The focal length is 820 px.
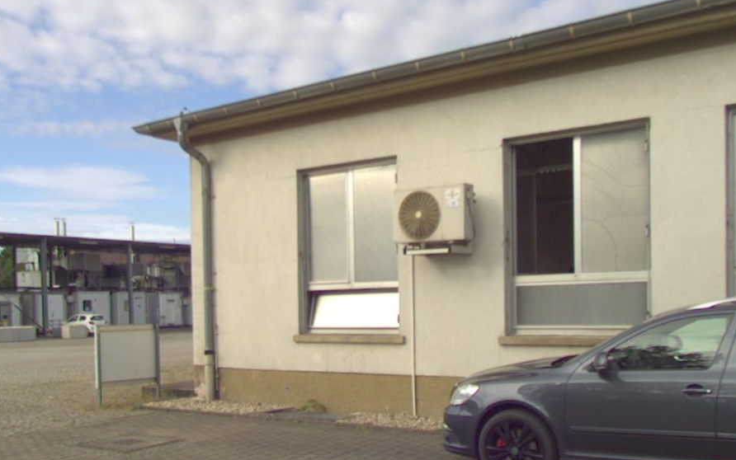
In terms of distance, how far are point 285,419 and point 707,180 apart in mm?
5521

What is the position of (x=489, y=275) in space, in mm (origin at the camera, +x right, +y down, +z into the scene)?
(1401, 530, 9845)

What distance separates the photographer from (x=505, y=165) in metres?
9.88

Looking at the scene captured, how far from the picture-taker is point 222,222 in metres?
12.2

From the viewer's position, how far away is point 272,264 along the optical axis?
11.7 meters

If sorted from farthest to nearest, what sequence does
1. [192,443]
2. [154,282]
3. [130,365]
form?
[154,282] > [130,365] > [192,443]

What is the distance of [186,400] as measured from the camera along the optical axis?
525 inches

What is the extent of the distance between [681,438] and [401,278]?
4971mm

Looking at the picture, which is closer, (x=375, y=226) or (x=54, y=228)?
(x=375, y=226)

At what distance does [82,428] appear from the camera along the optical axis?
10.2m

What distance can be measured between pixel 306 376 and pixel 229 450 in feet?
9.62

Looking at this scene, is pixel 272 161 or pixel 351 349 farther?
pixel 272 161

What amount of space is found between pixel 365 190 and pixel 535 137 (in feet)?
7.85

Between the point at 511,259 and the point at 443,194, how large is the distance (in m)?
1.10

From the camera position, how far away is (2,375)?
838 inches

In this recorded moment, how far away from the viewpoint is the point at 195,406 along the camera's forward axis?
12090mm

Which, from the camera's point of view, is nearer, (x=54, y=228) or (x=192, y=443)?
(x=192, y=443)

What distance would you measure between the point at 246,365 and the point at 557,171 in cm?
498

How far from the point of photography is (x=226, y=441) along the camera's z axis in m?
9.03

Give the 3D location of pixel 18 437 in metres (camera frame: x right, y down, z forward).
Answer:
(-4.23, 2.42, 9.39)

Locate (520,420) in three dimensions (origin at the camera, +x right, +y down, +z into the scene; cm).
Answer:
(120, 147, 656)

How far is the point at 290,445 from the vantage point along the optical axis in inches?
344

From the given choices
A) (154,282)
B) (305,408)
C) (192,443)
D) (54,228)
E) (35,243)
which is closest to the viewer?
(192,443)
